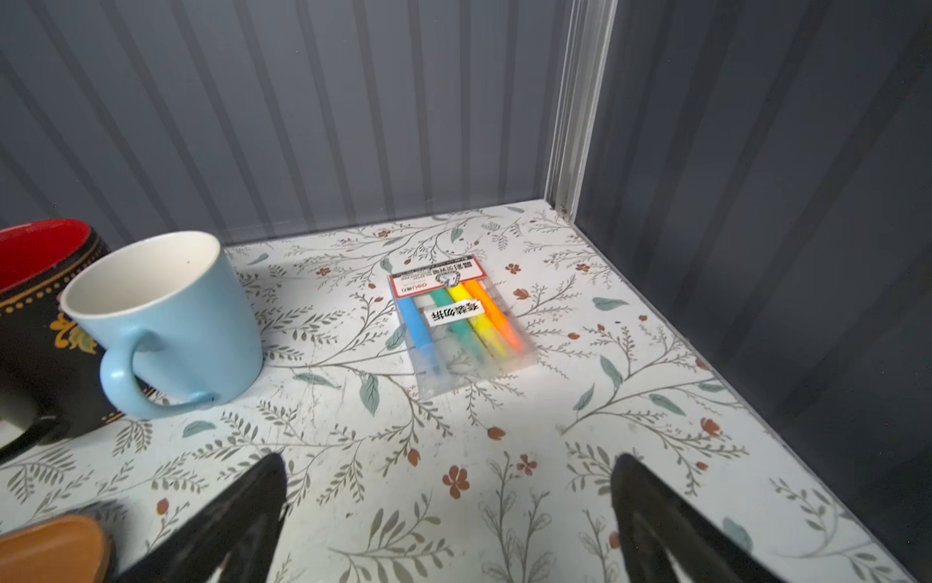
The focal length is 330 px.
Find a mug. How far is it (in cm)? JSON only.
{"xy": [160, 302], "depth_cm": 18.0}
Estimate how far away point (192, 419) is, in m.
0.241
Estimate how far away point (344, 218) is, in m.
0.468
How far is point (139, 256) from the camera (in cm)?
22.5
